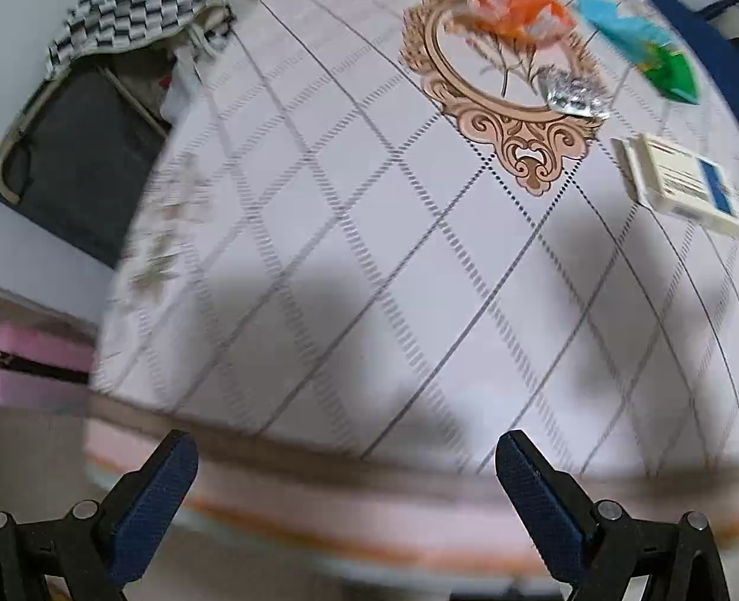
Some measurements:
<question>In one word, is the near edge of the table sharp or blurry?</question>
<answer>Blurry</answer>
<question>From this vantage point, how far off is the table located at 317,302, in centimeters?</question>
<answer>23.5 centimeters</answer>
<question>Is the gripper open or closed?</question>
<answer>The gripper is open.</answer>
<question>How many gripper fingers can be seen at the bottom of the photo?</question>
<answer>Two fingers</answer>
